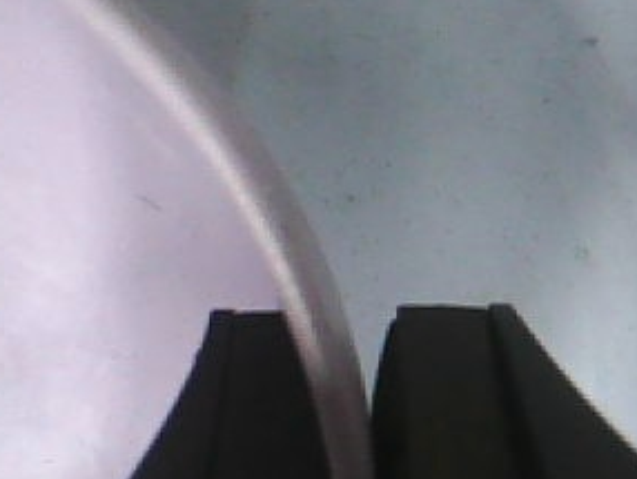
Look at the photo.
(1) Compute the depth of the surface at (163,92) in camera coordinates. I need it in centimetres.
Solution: It's roughly 10.2 cm from the lens.
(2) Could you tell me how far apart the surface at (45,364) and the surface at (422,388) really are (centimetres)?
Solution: Approximately 7.5 cm.
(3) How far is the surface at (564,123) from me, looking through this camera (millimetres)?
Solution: Maybe 172 mm.
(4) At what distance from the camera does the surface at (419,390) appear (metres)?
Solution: Approximately 0.103 m.
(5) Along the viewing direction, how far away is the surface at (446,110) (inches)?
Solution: It's roughly 7.0 in from the lens.
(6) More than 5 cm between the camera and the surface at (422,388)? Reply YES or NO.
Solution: YES
